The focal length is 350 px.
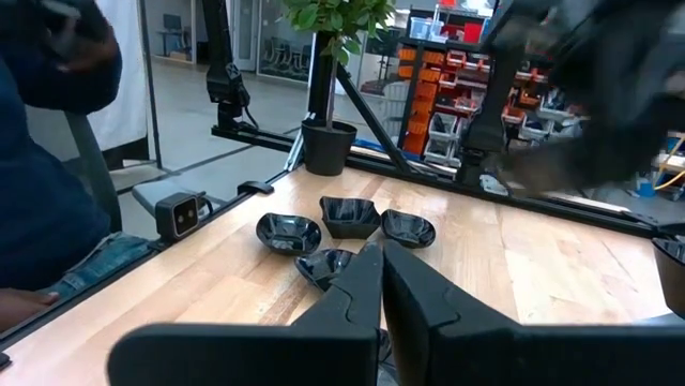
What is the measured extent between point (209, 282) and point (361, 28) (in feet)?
1.57

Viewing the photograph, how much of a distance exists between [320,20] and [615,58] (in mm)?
475

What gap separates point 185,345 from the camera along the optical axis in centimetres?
3.4

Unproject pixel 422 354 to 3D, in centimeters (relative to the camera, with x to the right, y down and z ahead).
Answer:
(1.5, 3.0, 6.6)

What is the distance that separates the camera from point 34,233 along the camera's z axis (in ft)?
1.32

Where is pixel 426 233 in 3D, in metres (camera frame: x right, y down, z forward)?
(0.123, 0.058, 0.518)

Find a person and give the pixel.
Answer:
(44, 183)

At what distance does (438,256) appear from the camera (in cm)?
49.8

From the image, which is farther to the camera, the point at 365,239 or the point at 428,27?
the point at 428,27

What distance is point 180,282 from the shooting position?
1.217 feet

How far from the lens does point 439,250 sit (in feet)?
1.69

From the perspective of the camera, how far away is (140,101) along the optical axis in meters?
2.31

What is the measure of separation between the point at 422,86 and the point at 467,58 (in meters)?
0.42

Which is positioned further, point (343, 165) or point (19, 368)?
point (343, 165)

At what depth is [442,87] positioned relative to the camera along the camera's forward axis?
2.84 m

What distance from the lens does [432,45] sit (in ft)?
9.14

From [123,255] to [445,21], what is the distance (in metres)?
3.11

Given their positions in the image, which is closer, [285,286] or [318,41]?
[285,286]
